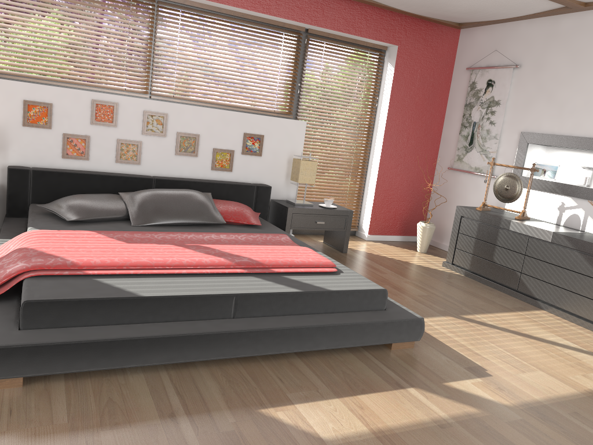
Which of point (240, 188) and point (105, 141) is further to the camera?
point (240, 188)

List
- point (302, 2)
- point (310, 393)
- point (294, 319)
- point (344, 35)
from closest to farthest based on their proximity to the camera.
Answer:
point (310, 393) < point (294, 319) < point (302, 2) < point (344, 35)

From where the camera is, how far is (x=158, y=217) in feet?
12.2

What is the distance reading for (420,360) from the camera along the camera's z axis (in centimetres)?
278

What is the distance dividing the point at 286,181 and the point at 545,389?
9.99ft

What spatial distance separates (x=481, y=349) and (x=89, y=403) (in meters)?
2.18

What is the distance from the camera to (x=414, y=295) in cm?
392

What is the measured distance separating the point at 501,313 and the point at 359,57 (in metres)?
3.09

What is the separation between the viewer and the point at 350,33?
16.7 feet

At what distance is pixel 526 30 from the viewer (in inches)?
193

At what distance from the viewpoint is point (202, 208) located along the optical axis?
3908mm

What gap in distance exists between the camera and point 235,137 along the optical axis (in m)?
4.72

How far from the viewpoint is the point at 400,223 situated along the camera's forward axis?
5915mm

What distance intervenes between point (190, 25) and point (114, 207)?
192 cm

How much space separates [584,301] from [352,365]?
2130mm

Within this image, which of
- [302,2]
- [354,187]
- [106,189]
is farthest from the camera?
[354,187]

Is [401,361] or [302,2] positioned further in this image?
[302,2]

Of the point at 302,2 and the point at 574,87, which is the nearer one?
the point at 574,87

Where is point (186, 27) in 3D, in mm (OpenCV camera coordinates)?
(-991, -1760, 4638)

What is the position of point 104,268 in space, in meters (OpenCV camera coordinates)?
(-0.95, 0.23, 2.53)

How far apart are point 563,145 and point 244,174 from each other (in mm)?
2862

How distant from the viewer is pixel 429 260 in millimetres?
5175

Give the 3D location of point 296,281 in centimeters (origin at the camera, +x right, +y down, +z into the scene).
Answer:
(0, 33, 283)
